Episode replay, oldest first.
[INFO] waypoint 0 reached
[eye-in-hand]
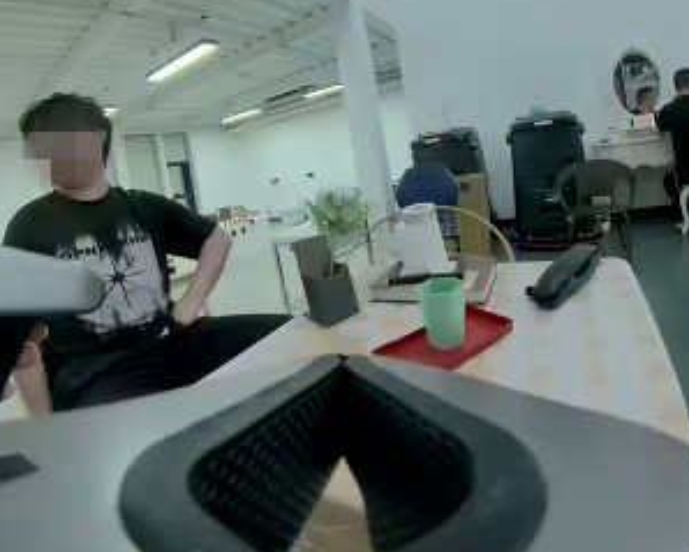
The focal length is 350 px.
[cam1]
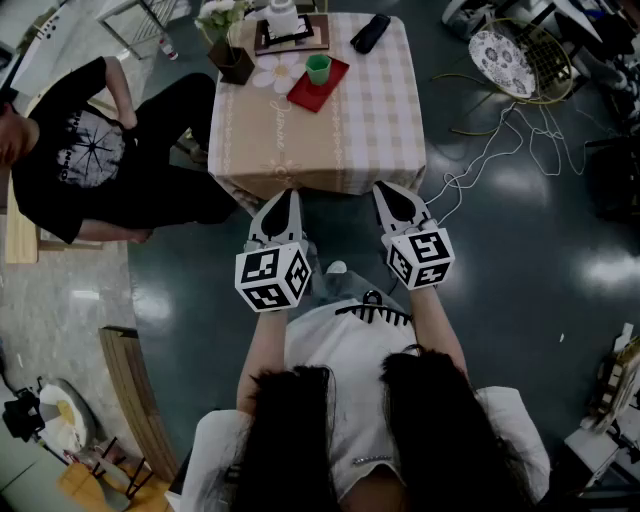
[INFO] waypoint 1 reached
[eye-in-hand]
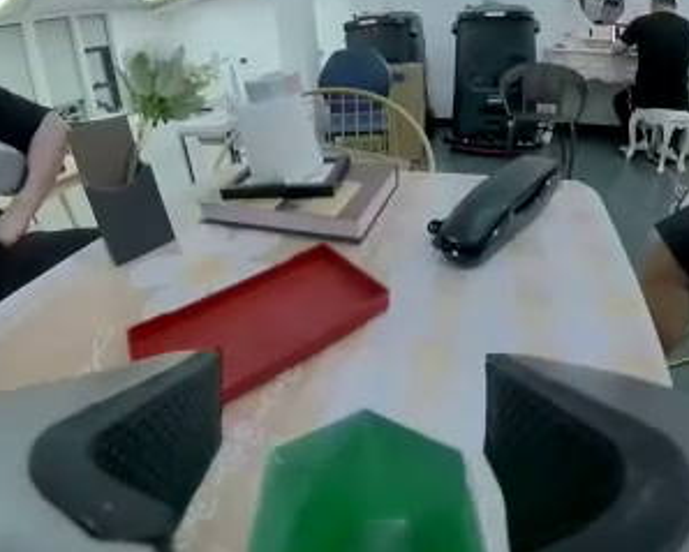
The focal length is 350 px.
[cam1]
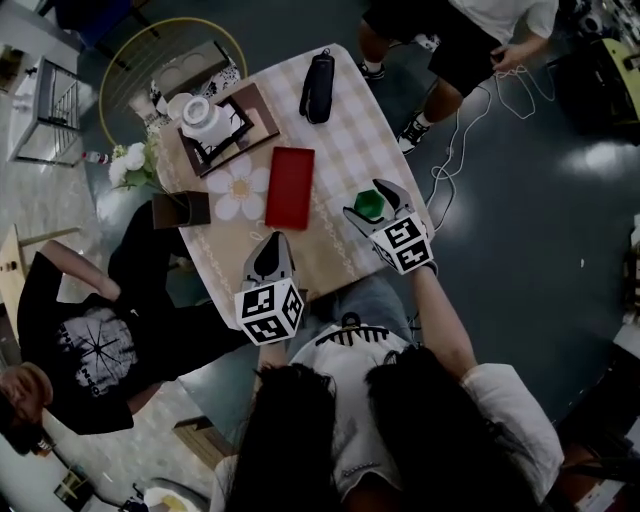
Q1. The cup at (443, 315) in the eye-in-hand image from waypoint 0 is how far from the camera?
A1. About 49 cm

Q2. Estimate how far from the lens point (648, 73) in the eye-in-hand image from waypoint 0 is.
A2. About 209 cm

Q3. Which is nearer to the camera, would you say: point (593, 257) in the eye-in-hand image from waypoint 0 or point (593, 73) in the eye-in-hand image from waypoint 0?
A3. Point (593, 257) in the eye-in-hand image from waypoint 0

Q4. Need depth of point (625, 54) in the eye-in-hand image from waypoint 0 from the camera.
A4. About 211 cm

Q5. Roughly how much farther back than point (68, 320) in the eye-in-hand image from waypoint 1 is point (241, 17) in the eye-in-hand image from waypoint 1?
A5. About 340 cm

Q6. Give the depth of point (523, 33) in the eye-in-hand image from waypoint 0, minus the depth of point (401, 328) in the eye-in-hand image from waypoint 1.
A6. 213 cm

